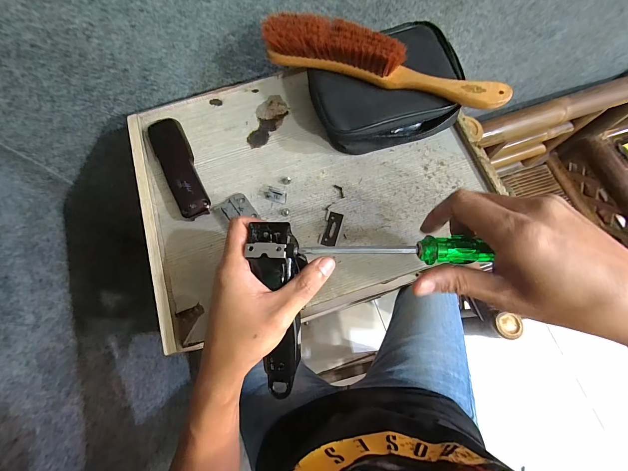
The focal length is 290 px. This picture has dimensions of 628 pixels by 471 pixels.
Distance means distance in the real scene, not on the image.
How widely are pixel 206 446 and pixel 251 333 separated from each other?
0.12 m

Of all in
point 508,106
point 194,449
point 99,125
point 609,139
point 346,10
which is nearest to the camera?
point 194,449

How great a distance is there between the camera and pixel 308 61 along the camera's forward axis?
1.044 feet

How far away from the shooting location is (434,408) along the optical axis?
50.3 cm

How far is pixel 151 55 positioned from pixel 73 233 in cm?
37.0

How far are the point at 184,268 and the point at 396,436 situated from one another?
344 mm

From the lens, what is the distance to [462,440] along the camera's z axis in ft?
1.22

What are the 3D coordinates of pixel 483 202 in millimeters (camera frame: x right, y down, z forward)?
(116, -22, 198)

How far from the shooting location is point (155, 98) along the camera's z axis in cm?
39.7

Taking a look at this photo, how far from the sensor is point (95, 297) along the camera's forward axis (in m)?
0.54

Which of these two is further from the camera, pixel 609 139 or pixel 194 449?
pixel 609 139

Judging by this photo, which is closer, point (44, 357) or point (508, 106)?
point (44, 357)

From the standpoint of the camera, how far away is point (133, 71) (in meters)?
0.35

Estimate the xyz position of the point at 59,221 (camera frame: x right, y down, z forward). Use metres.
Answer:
(-0.445, -0.025, 0.508)

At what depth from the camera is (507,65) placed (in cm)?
54.8

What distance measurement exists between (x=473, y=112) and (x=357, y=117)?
517 mm

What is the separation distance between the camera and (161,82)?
0.38 metres

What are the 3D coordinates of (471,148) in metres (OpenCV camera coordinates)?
(0.183, -0.101, 0.338)

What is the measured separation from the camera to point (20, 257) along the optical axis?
41.7 centimetres

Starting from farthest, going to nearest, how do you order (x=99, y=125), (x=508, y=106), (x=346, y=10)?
1. (x=508, y=106)
2. (x=99, y=125)
3. (x=346, y=10)

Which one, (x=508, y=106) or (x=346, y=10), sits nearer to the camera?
(x=346, y=10)

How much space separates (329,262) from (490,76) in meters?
0.56

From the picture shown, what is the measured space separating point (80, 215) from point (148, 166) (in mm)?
309
